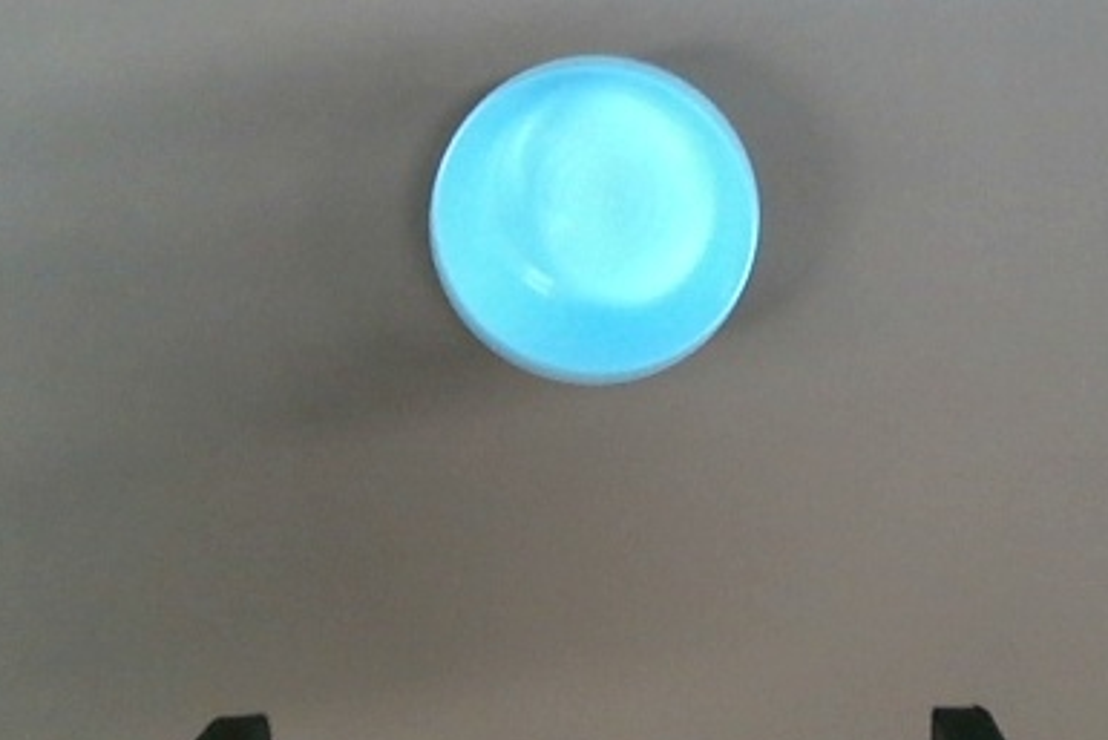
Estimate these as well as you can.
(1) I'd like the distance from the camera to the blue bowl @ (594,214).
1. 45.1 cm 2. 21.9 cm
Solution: 1
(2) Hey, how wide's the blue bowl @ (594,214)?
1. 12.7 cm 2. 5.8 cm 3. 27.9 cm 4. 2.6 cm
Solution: 1
